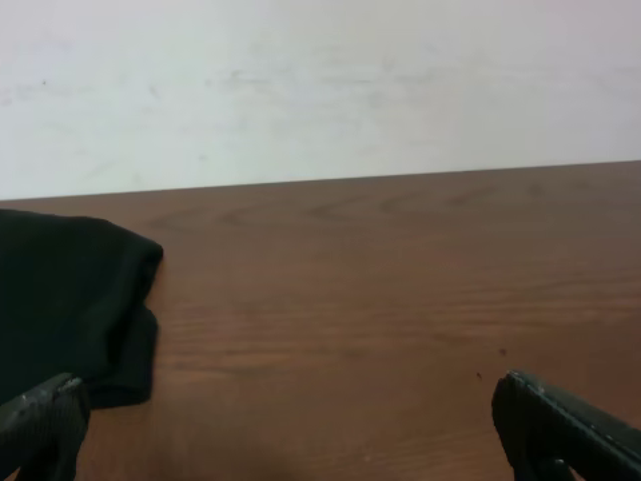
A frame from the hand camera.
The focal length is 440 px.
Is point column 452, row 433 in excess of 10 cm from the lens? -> yep
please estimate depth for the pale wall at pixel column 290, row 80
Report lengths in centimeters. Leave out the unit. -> 56.4
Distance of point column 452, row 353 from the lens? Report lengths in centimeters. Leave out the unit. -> 34.9
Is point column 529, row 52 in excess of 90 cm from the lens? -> nope
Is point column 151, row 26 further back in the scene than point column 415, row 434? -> yep
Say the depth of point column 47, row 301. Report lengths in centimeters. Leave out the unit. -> 32.5
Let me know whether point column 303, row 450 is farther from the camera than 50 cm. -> nope
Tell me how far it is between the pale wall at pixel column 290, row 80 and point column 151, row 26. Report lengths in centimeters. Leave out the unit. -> 17.8
